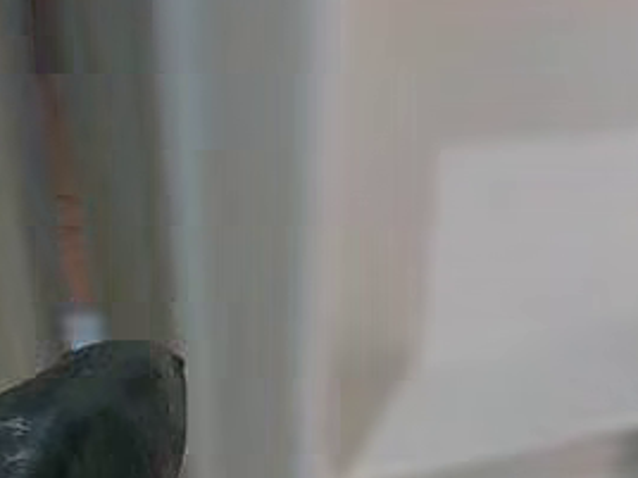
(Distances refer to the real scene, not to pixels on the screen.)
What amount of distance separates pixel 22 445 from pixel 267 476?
283mm

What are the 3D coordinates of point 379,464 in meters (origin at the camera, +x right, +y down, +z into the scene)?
(0.025, 0.092, 0.391)

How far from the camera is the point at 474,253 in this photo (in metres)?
0.427

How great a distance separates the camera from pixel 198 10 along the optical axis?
28.1 centimetres

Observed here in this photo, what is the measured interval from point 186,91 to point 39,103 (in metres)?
0.078

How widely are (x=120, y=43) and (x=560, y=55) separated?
0.172m

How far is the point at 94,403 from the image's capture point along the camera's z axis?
0.080 meters

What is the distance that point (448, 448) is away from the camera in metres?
0.399

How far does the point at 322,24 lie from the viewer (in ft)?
0.871

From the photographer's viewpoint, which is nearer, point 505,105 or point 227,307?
point 227,307

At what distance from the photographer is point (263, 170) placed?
0.290 m

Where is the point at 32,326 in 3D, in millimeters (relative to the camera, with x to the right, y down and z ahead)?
(-115, 36, 405)

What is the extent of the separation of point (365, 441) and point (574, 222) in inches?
5.46

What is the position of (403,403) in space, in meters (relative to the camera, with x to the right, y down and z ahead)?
(0.037, 0.072, 0.419)

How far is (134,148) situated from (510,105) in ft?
0.493

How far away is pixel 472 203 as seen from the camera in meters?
0.414

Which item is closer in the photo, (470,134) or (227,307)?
(227,307)

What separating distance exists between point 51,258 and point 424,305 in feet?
0.513

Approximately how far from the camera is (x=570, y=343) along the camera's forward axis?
455mm

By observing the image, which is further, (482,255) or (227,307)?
(482,255)

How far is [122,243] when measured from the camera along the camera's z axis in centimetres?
36.8
